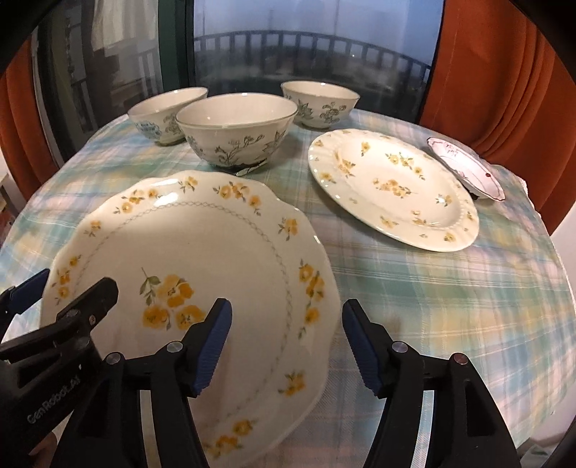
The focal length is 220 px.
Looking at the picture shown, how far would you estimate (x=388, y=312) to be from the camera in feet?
0.469

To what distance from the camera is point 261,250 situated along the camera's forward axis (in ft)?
0.492

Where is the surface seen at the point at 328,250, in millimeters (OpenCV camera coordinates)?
(33, 3, 174)

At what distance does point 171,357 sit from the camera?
6.6 cm

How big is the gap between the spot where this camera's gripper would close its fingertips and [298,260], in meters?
0.030

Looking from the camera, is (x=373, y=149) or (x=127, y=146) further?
(x=127, y=146)

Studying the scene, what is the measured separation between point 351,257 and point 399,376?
11.8cm

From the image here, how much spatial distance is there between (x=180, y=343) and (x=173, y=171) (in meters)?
0.221

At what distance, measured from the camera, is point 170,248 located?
0.154 metres

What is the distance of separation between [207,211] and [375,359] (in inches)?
6.04

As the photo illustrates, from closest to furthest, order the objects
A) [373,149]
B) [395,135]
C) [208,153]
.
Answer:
[208,153], [373,149], [395,135]

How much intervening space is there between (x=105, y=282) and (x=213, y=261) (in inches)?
3.06

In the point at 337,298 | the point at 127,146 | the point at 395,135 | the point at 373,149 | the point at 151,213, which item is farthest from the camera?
the point at 395,135

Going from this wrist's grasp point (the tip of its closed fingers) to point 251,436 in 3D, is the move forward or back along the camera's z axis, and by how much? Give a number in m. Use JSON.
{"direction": "back", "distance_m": 0.056}

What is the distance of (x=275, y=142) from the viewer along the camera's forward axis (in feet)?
0.639

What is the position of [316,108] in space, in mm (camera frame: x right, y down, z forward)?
(43, -193, 264)

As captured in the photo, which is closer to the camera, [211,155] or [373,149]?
[211,155]

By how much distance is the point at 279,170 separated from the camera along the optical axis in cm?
23.7

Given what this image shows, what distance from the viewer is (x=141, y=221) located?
0.521ft

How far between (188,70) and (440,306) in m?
0.782

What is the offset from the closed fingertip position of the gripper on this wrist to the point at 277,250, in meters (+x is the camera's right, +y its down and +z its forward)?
(-0.007, -0.034, 0.016)

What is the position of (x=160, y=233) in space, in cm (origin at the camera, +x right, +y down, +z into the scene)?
(-10.2, -1.1, 15.9)

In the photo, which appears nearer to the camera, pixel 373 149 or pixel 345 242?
pixel 345 242

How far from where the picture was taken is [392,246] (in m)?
0.181

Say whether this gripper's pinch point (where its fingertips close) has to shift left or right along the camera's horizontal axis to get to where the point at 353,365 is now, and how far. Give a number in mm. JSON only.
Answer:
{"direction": "right", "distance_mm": 41}

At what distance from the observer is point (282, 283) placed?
0.136m
